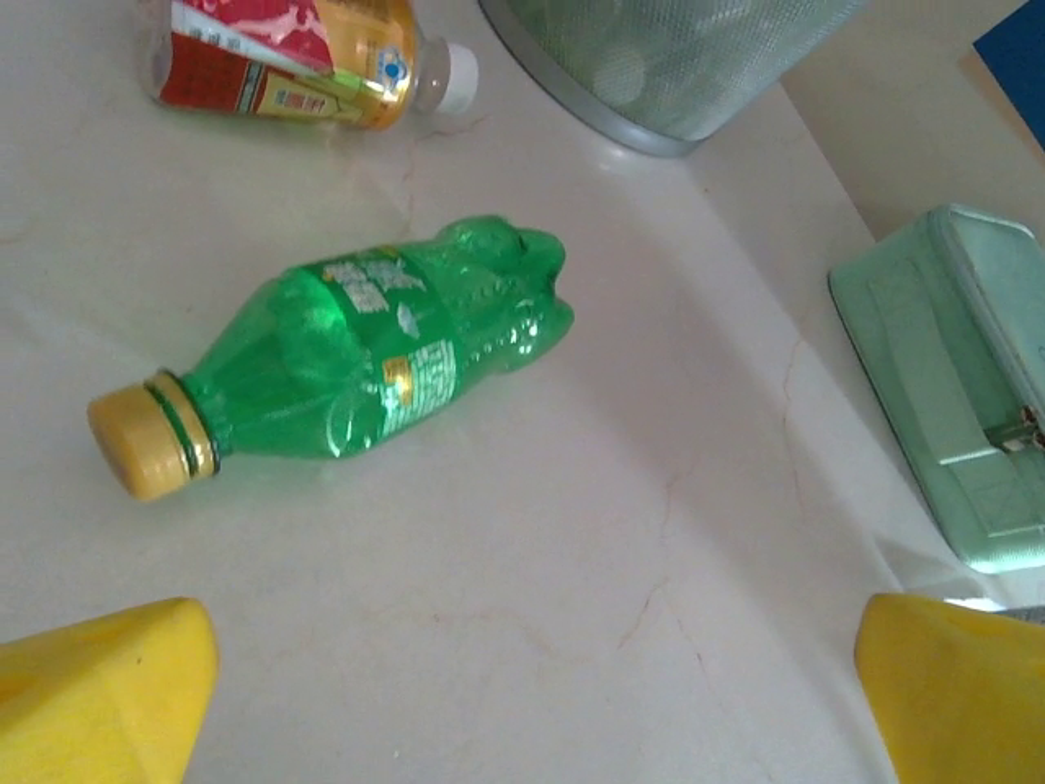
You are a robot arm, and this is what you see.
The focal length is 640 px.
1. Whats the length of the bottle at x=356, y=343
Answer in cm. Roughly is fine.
16 centimetres
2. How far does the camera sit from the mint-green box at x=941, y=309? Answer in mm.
424 millimetres
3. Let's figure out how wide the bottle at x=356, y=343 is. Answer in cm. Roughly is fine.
6 centimetres
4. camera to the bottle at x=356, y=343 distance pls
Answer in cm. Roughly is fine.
18 centimetres
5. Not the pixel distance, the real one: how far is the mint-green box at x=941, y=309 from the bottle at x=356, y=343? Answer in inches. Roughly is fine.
16 inches
